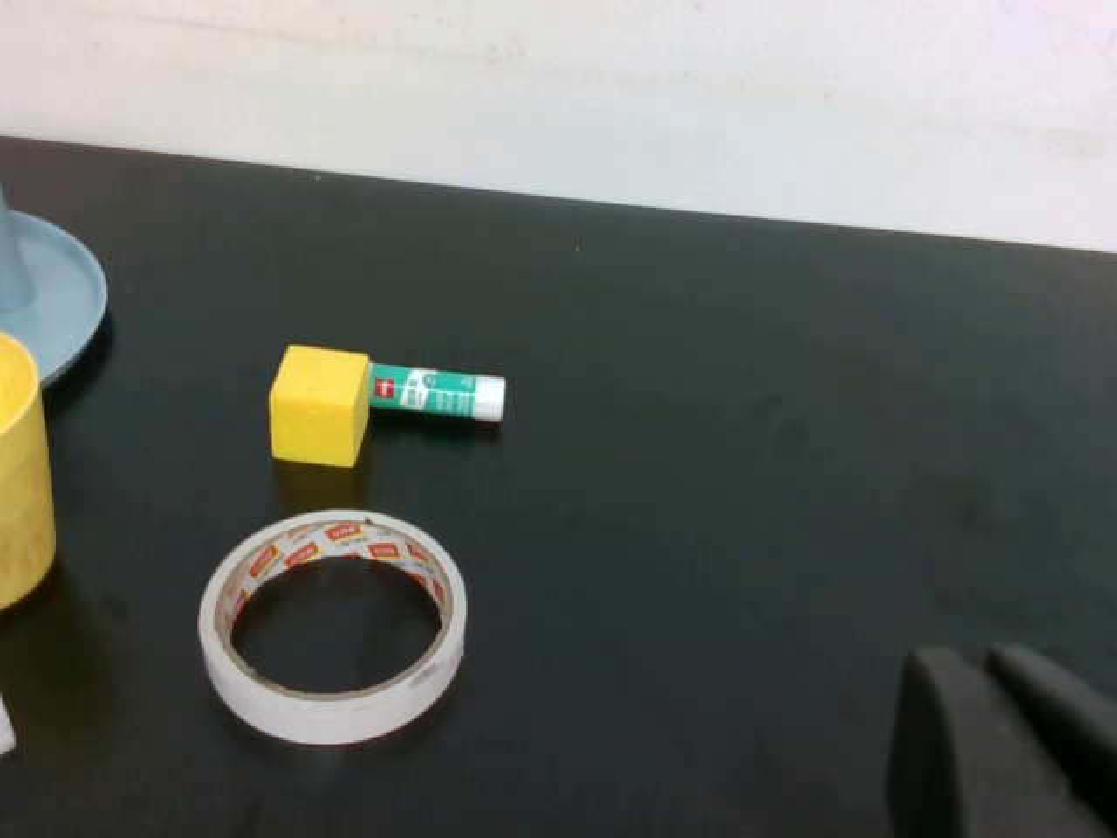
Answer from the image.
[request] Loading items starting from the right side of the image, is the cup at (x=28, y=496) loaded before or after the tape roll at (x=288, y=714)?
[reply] after
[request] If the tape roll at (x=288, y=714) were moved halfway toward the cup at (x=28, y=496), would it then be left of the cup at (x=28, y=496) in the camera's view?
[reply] no
